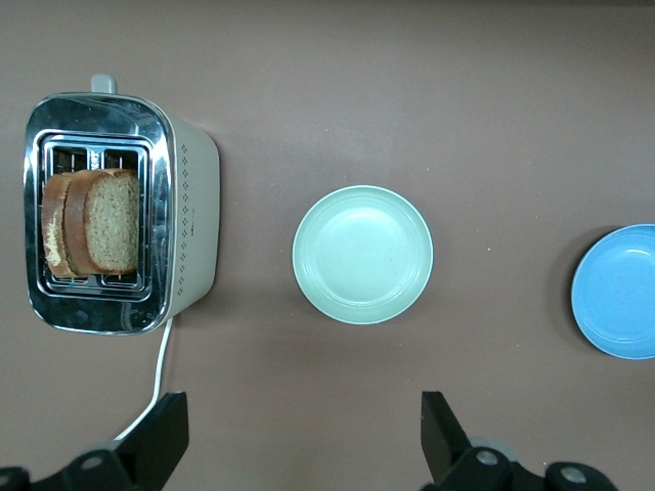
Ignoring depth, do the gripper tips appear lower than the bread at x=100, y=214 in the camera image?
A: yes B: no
A
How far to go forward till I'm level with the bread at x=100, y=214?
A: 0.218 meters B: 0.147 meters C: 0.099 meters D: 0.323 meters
A
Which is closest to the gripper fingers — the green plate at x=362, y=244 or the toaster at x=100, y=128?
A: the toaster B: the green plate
A
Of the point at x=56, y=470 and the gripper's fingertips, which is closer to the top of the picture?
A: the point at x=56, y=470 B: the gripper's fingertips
B
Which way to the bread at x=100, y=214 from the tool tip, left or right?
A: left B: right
A
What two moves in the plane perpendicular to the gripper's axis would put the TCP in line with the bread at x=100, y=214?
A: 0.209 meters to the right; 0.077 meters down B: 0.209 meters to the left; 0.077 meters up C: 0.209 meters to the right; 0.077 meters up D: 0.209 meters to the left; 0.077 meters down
B
